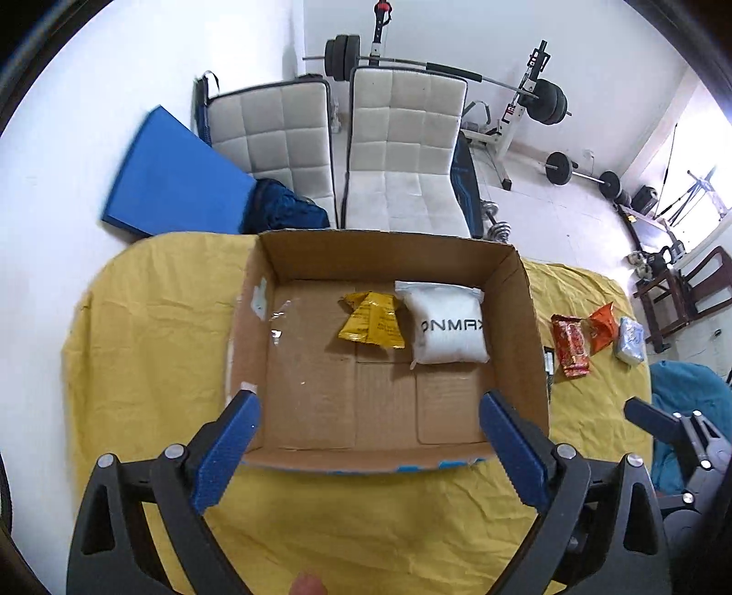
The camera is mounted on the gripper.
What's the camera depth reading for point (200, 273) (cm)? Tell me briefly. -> That's 39.2cm.
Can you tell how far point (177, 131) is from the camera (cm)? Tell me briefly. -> Roughly 42.9cm from the viewpoint.
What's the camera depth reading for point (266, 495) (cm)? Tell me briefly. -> The camera is 28.1cm from point (266, 495).
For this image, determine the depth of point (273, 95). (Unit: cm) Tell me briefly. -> The depth is 56.7cm.
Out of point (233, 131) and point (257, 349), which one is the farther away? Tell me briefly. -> Point (233, 131) sits farther back.
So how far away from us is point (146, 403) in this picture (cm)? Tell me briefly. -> The depth is 29.7cm.
